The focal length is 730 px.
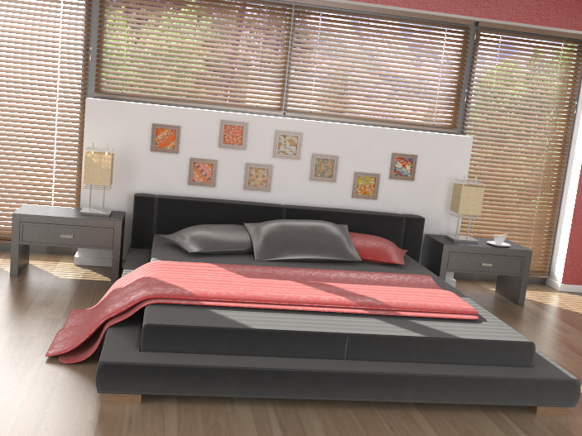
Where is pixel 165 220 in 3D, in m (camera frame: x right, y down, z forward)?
(-0.89, 0.02, 5.22)

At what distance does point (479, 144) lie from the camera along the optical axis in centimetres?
605

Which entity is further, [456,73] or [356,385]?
[456,73]

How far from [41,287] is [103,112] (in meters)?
1.33

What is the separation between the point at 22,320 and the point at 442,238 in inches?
121

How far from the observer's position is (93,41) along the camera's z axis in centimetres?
541

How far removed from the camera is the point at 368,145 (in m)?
5.55

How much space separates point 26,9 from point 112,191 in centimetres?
142

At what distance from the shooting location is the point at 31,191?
18.1 feet

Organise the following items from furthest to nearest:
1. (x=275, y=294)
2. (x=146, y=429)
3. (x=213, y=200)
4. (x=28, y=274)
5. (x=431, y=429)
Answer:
(x=213, y=200)
(x=28, y=274)
(x=275, y=294)
(x=431, y=429)
(x=146, y=429)

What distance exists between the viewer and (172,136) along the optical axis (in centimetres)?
531

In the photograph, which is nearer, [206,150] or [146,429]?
[146,429]

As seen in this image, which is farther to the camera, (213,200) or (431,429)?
(213,200)

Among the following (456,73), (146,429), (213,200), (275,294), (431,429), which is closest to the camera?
(146,429)

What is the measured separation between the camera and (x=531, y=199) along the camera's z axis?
6131 millimetres

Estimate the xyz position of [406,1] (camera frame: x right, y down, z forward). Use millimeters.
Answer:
(868, -1623, 5517)

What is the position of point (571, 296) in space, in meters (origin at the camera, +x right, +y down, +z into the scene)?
(2.29, 0.64, 5.96)

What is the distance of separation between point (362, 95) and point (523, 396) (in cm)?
304

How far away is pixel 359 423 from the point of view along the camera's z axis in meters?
3.12

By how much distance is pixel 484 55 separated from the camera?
586 centimetres

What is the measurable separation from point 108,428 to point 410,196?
3413mm

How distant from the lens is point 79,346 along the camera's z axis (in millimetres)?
3646

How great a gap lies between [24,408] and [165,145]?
8.87 ft
